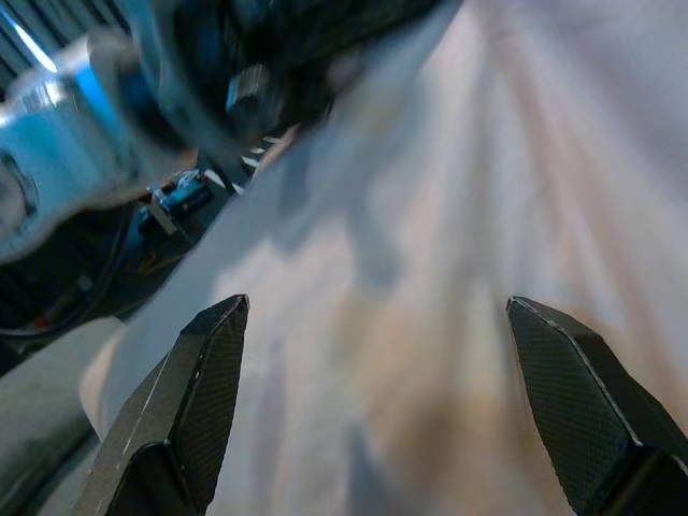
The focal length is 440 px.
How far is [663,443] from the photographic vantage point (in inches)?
2.48

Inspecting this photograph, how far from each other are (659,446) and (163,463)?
7.3cm

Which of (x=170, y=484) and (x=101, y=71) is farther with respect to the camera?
(x=101, y=71)

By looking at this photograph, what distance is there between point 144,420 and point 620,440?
7.4 centimetres

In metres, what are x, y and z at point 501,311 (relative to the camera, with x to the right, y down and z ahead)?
(0.042, 0.015, 0.116)

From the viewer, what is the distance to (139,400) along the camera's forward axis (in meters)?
0.072

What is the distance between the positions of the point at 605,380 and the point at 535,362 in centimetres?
2.2

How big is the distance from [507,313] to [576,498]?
4.3 centimetres

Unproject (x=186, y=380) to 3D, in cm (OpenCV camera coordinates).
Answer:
(-2.6, 2.1, 7.2)

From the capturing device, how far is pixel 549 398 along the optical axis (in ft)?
0.286

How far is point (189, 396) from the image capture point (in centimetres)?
7.0

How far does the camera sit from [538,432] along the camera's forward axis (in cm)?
9.9

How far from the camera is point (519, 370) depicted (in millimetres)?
106

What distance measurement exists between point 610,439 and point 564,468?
0.055 feet

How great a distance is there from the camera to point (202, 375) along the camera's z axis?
0.075 meters

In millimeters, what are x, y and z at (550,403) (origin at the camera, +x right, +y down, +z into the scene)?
(42, 30, 87)

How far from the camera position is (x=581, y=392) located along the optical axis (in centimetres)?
7.6

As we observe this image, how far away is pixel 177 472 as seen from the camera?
0.220 ft

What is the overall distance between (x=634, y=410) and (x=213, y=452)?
7.1 cm

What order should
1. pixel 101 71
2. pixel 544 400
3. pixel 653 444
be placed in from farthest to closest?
1. pixel 101 71
2. pixel 544 400
3. pixel 653 444

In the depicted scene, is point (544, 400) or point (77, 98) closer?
point (544, 400)

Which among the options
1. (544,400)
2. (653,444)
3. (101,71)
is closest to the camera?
(653,444)

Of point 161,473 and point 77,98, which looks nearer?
point 161,473
